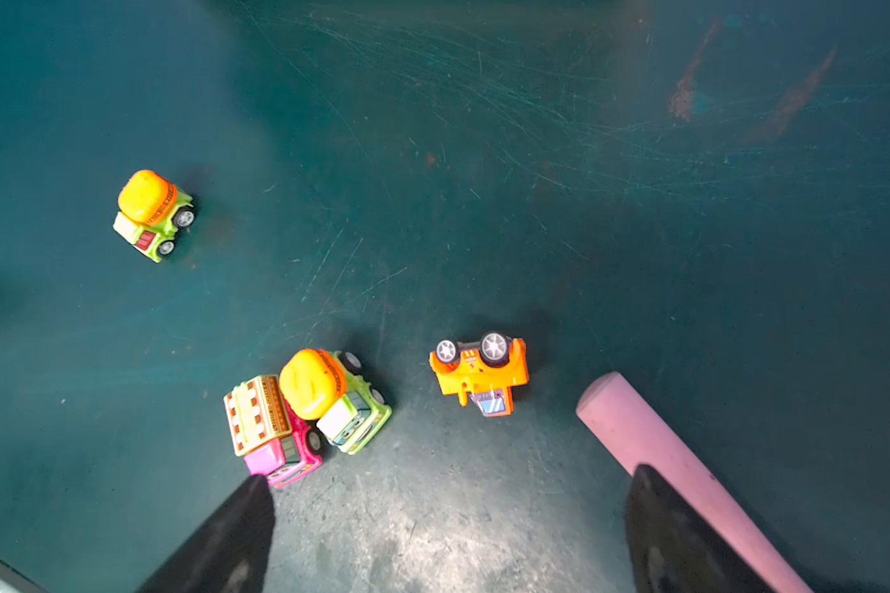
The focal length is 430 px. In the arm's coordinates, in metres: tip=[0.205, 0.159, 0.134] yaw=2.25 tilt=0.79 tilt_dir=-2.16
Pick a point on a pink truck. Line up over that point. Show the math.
Pink truck: pixel (268, 432)
Where the gripper would land: (506, 430)
Offset right in the image ≈ -0.111 m
Offset up in the image ≈ 0.000 m
Image right, in the arm's axes = (cos(yaw), sin(yaw)) = (cos(2.25), sin(2.25)) = (-0.628, 0.778)
Image up, in the arm's axes = (-sin(yaw), cos(yaw)) = (-0.778, -0.628)
Move = offset right · image right + offset up · image up = -0.111 · (-0.628, 0.778) + 0.000 · (-0.778, -0.628) = (0.070, -0.086) m
New position = tip + move = (0.205, 0.159) + (0.070, -0.086) = (0.275, 0.073) m
Length of the move = √(0.070² + (-0.086)²) = 0.111 m
Lined up before the move (within 0.02 m)? 0.111 ≥ 0.02, so no
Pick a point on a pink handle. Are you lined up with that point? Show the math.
Pink handle: pixel (686, 466)
Where the gripper would land: (506, 430)
Offset right in the image ≈ 0.073 m
Offset up in the image ≈ -0.009 m
Image right, in the arm's axes = (cos(yaw), sin(yaw)) = (cos(2.25), sin(2.25)) = (-0.628, 0.778)
Image up, in the arm's axes = (-sin(yaw), cos(yaw)) = (-0.778, -0.628)
Move = offset right · image right + offset up · image up = 0.073 · (-0.628, 0.778) + (-0.009) · (-0.778, -0.628) = (-0.039, 0.062) m
New position = tip + move = (0.205, 0.159) + (-0.039, 0.062) = (0.166, 0.221) m
Length of the move = √((-0.039)² + 0.062²) = 0.073 m
Lined up (within 0.02 m)? 0.073 ≥ 0.02, so no
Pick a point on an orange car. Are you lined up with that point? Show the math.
Orange car: pixel (479, 371)
Where the gripper would land: (506, 430)
Offset right in the image ≈ -0.007 m
Offset up in the image ≈ 0.026 m
Image right, in the arm's axes = (cos(yaw), sin(yaw)) = (cos(2.25), sin(2.25)) = (-0.628, 0.778)
Image up, in the arm's axes = (-sin(yaw), cos(yaw)) = (-0.778, -0.628)
Move = offset right · image right + offset up · image up = -0.007 · (-0.628, 0.778) + 0.026 · (-0.778, -0.628) = (-0.016, -0.022) m
New position = tip + move = (0.205, 0.159) + (-0.016, -0.022) = (0.189, 0.137) m
Length of the move = √((-0.016)² + (-0.022)²) = 0.027 m
Lined up (within 0.02 m)? 0.027 ≥ 0.02, so no
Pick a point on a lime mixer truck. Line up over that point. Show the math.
Lime mixer truck: pixel (335, 393)
Where the gripper would land: (506, 430)
Offset right in the image ≈ -0.076 m
Offset up in the image ≈ 0.018 m
Image right, in the arm's axes = (cos(yaw), sin(yaw)) = (cos(2.25), sin(2.25)) = (-0.628, 0.778)
Image up, in the arm's axes = (-sin(yaw), cos(yaw)) = (-0.778, -0.628)
Move = offset right · image right + offset up · image up = -0.076 · (-0.628, 0.778) + 0.018 · (-0.778, -0.628) = (0.034, -0.070) m
New position = tip + move = (0.205, 0.159) + (0.034, -0.070) = (0.239, 0.089) m
Length of the move = √(0.034² + (-0.070)²) = 0.078 m
Lined up before the move (within 0.02 m)? 0.078 ≥ 0.02, so no
